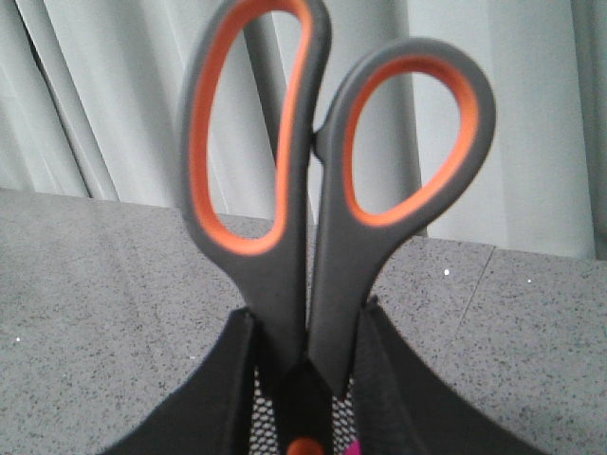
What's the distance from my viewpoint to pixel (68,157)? Approx. 66.4 cm
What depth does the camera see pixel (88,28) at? Approx. 51.4 cm
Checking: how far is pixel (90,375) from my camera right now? Approx. 31.3 cm
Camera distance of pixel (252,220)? Approx. 50.9 cm
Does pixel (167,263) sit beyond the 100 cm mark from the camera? No
